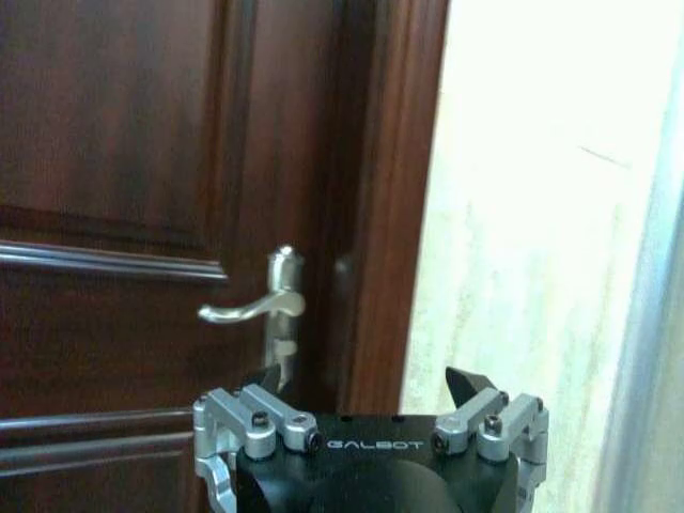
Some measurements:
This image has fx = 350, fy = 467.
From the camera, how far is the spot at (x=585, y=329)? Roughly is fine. 57 cm
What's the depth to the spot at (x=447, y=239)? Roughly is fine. 45 cm
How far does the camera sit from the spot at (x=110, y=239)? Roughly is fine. 38 cm
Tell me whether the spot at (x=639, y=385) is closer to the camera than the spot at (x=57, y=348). Nope
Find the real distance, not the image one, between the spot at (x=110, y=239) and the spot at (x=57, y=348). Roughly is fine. 10 cm
